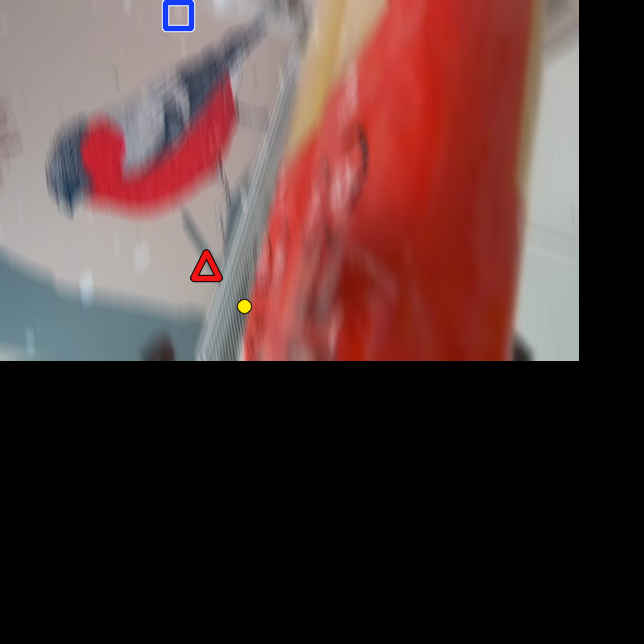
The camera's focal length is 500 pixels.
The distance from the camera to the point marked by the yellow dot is 74.0 cm.
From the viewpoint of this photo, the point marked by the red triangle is 78.7 cm away.
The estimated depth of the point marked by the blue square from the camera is 82.9 cm.
